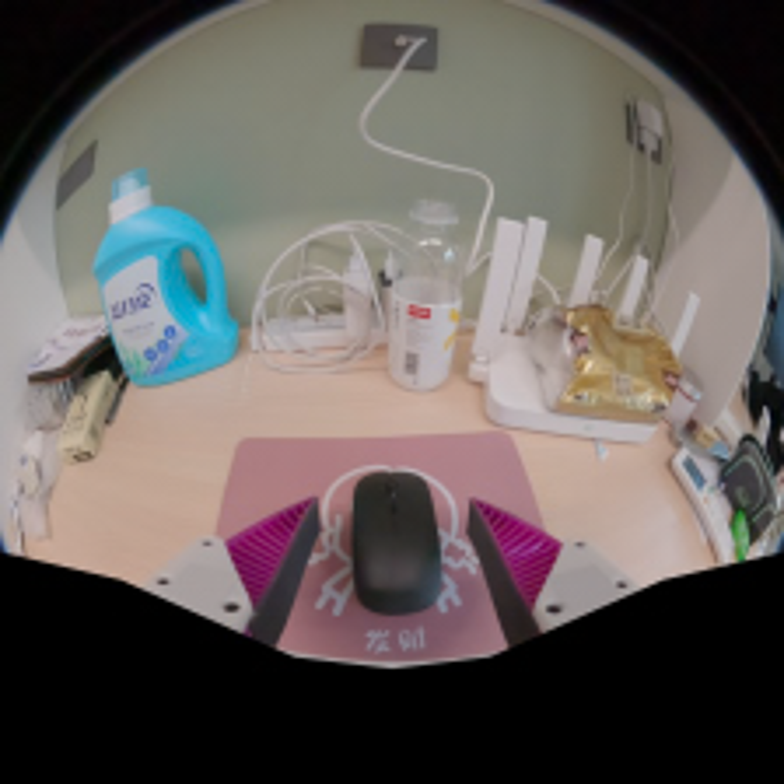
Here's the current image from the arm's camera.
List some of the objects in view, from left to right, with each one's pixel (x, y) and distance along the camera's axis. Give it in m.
1. pink mouse pad: [267, 474]; 0.239 m
2. white cable: [313, 362]; 0.352 m
3. white power strip: [316, 330]; 0.356 m
4. black computer mouse: [397, 540]; 0.169 m
5. clear plastic bottle: [428, 288]; 0.244 m
6. gold foil package: [589, 365]; 0.238 m

